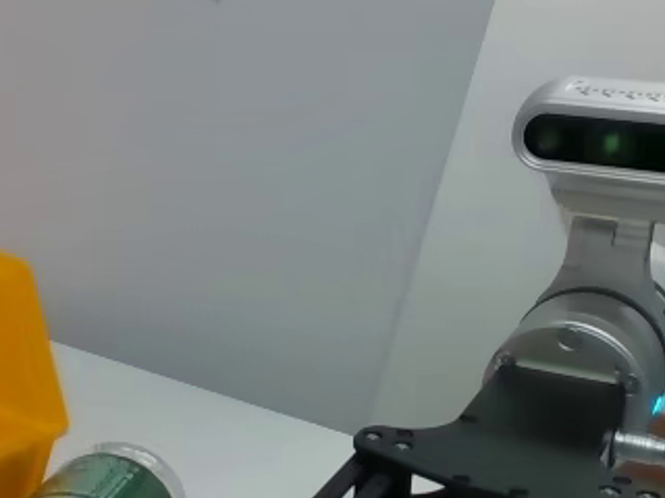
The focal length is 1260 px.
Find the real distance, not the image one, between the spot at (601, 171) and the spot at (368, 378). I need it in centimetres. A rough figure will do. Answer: Approximately 56 cm
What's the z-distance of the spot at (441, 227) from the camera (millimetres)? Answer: Approximately 2553 mm
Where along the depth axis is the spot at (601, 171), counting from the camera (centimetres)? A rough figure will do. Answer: Approximately 40 cm
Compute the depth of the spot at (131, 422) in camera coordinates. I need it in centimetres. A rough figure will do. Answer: Approximately 72 cm
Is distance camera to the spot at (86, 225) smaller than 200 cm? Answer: Yep
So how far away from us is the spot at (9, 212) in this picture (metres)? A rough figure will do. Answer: Approximately 0.90 m
